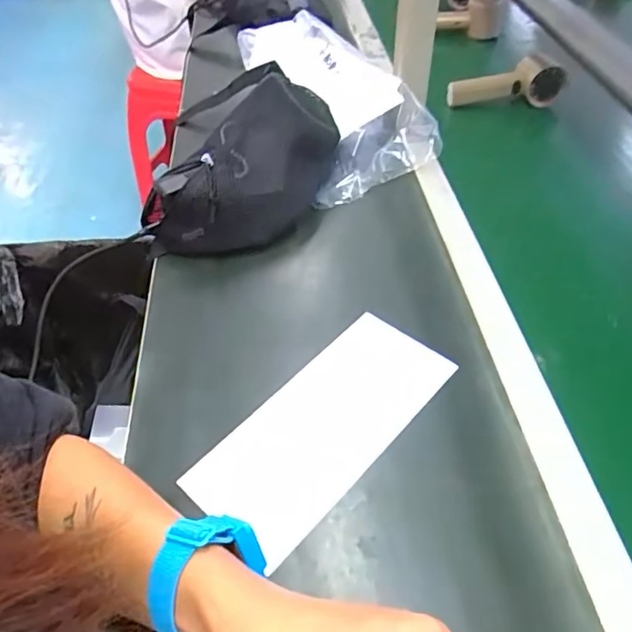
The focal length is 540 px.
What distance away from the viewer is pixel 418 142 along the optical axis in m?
0.66

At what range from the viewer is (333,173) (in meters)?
0.65

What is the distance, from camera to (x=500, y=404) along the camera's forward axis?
42.1 centimetres

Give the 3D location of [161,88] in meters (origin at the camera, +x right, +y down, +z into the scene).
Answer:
(-0.411, -0.604, 1.424)

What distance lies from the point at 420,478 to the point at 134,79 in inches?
57.23

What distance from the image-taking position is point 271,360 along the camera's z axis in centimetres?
46.3

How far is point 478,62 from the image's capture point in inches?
38.01

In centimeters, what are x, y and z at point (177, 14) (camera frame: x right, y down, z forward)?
(-33.5, -73.2, 129.8)

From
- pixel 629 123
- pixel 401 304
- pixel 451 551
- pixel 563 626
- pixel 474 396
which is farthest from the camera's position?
pixel 629 123

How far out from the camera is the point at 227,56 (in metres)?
0.96

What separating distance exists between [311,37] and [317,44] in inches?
0.79

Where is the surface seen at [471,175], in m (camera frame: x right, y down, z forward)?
(0.220, -0.198, 0.758)

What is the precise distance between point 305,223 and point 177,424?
0.27 m

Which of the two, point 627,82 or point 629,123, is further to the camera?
point 627,82

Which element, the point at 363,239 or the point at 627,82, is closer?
the point at 363,239

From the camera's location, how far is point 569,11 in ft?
3.70

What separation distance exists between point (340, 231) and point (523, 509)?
343 millimetres

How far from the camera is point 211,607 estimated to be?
0.22m

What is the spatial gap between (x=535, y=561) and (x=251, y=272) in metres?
0.36

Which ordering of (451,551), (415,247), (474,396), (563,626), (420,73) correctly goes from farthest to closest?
(420,73) > (415,247) > (474,396) > (451,551) > (563,626)

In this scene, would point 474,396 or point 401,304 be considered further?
point 401,304

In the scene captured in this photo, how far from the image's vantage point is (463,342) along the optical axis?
0.47 metres

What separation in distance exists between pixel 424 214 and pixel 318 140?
0.524ft
